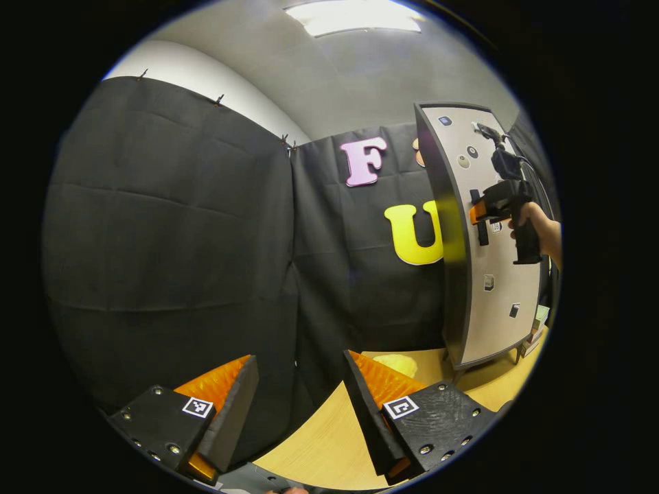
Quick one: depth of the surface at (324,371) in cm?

Approx. 106.9 centimeters.

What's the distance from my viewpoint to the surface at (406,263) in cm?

Approx. 94.7 centimeters.

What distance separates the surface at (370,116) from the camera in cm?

Approx. 266.0 centimeters.

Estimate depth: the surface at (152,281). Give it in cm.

Approx. 58.8 centimeters.

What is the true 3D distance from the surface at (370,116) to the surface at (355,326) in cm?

Approx. 315.0 centimeters.

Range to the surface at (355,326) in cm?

Approx. 101.8 centimeters.

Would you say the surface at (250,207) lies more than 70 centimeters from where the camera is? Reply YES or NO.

YES.

